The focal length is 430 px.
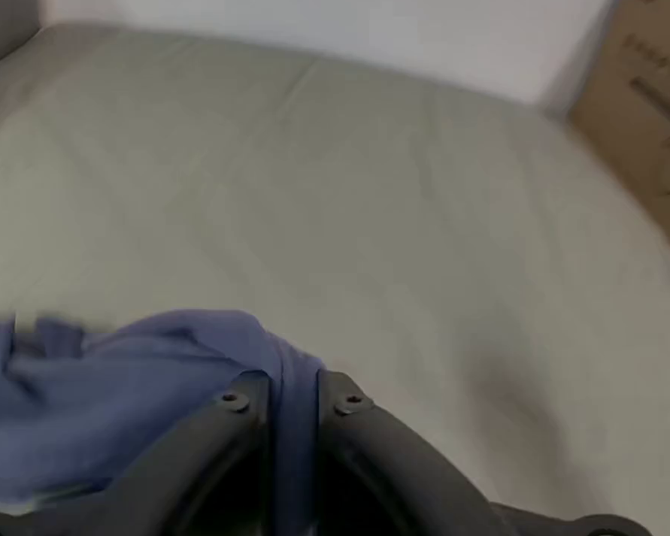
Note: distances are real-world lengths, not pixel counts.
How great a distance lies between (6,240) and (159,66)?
0.510 metres

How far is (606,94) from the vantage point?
3.079 ft

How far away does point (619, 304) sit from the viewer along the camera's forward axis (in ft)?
1.792

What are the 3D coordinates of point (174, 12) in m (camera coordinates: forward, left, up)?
(0.857, 0.392, 0.617)

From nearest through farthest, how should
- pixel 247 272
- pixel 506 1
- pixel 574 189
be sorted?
1. pixel 247 272
2. pixel 574 189
3. pixel 506 1

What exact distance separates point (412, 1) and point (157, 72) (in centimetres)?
62.8

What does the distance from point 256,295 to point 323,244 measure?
11.0 centimetres

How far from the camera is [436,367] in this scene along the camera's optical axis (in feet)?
1.347

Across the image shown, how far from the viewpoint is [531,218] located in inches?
25.09

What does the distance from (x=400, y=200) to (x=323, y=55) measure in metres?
0.558

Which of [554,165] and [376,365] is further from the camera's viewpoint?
[554,165]

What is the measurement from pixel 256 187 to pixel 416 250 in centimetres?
21.7

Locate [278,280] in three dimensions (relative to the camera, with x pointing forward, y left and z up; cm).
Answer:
(43.6, 5.8, -1.3)

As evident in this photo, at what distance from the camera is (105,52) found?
28.43 inches

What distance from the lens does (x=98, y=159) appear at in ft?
1.599

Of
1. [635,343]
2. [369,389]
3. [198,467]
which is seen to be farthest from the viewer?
[635,343]

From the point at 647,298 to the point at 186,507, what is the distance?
2.410 ft

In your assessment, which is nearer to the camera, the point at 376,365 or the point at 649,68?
the point at 376,365

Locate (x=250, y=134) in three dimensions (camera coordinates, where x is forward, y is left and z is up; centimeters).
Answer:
(61.3, 12.9, 20.2)

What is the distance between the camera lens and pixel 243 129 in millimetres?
616

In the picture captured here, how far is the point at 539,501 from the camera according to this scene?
0.331m

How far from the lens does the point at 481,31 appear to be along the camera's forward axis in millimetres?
937

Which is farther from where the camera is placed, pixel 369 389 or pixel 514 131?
pixel 514 131
